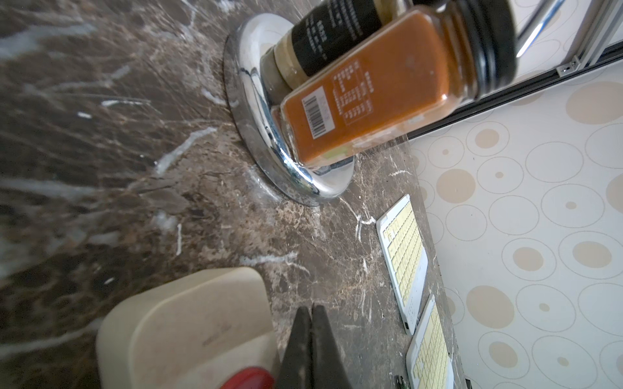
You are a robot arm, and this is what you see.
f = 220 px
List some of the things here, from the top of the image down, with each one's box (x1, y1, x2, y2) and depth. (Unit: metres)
1. orange spice bottle: [281, 0, 516, 169], 0.093 m
2. black-labeled glass bottle: [262, 0, 445, 100], 0.120 m
3. round chrome stand: [224, 14, 354, 206], 0.130 m
4. white yellow keyboard: [377, 194, 428, 335], 0.352 m
5. white yellow keyboard: [407, 295, 454, 389], 0.321 m

